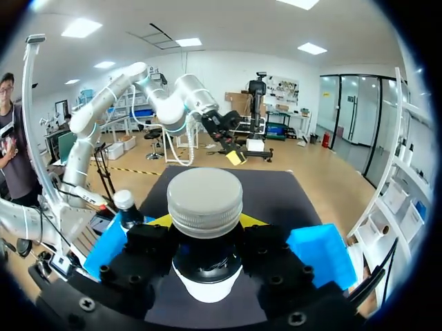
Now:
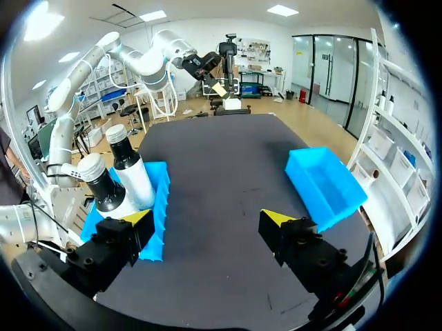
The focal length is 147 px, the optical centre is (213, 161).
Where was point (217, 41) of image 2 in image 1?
[248, 78]
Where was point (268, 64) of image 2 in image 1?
[295, 105]
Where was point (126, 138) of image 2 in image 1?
[132, 206]
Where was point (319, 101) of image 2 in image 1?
[341, 145]
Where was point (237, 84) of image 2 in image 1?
[263, 124]
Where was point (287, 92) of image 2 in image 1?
[311, 135]
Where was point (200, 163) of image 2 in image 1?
hidden
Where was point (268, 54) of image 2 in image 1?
[296, 95]
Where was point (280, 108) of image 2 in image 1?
[303, 153]
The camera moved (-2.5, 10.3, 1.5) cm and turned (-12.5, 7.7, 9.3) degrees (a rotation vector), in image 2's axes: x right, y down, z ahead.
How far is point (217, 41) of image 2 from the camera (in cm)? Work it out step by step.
Match in image 1: (248, 78)
Lens distortion: too large to triangulate
Estimated depth ~ 316.4 cm
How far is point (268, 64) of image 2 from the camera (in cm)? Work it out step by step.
Match in image 1: (295, 105)
Lens distortion: too large to triangulate
Estimated depth ~ 373.2 cm
